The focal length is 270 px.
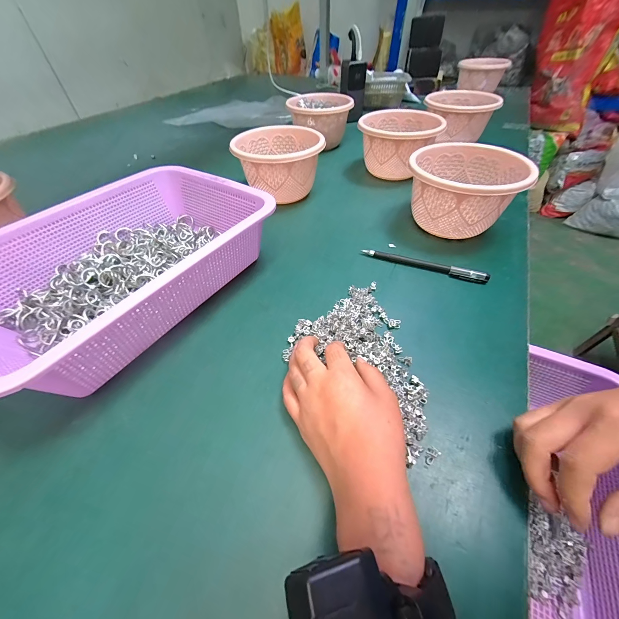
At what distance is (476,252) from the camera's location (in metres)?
0.36

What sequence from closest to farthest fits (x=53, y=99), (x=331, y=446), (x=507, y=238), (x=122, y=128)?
1. (x=331, y=446)
2. (x=507, y=238)
3. (x=122, y=128)
4. (x=53, y=99)

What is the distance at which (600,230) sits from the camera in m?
1.61

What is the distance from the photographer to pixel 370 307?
0.30 m

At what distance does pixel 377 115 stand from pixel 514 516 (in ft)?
2.00

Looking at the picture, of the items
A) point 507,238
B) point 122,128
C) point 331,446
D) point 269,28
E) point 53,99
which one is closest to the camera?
point 331,446

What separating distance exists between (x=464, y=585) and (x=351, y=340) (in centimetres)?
17.7

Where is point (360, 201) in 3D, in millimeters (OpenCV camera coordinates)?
(86, -181, 451)

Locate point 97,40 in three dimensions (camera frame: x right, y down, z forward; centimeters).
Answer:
(-100.6, -127.6, 127.2)

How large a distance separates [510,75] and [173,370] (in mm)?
2638

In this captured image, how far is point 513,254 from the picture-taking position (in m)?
0.36

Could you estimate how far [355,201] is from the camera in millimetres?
451

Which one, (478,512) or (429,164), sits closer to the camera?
(478,512)

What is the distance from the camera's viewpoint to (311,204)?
0.46 metres

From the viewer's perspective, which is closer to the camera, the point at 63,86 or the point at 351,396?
the point at 351,396

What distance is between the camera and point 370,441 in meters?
0.17

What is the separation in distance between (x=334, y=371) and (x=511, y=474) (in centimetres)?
15.0

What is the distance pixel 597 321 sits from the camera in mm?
1123

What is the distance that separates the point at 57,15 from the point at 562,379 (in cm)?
208.8

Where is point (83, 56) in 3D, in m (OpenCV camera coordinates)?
(-1.062, -1.185, 1.260)

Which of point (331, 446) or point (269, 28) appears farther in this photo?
point (269, 28)

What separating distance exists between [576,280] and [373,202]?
4.914 ft

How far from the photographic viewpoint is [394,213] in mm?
435
